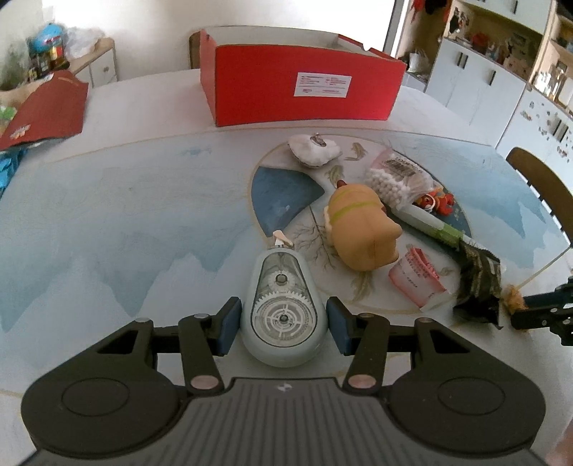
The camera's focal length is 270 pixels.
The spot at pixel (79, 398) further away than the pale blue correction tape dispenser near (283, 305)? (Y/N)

N

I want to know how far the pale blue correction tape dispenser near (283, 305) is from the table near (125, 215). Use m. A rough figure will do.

Around 0.17 meters.

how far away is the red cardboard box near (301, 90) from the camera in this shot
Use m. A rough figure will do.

Around 0.30 meters.

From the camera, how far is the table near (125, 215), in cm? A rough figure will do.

Depth: 21 centimeters.

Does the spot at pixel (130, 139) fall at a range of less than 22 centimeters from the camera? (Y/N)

N

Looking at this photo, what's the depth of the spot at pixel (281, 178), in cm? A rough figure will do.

Estimated at 26 centimeters.

